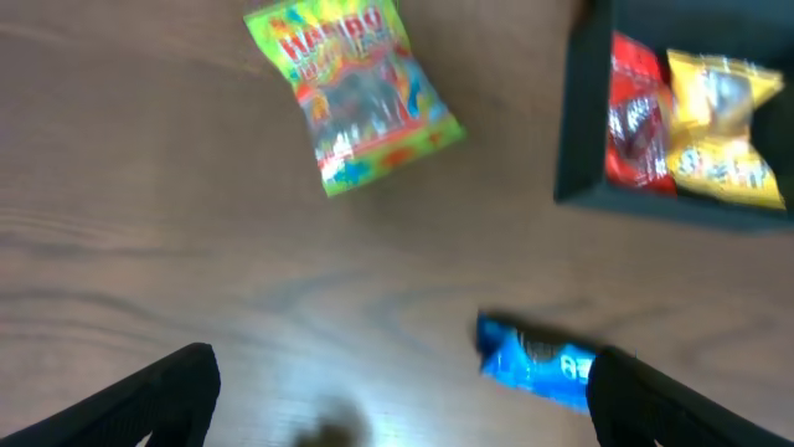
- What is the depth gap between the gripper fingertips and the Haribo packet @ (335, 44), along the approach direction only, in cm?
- 33.2cm.
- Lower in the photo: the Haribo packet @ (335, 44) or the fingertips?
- In the photo, the fingertips appear lower than the Haribo packet @ (335, 44).
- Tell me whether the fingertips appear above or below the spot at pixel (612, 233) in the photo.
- The fingertips appear below the spot at pixel (612, 233) in the photo.
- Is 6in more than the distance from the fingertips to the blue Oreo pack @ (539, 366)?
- No
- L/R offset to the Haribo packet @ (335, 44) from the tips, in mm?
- It's 59mm to the left.
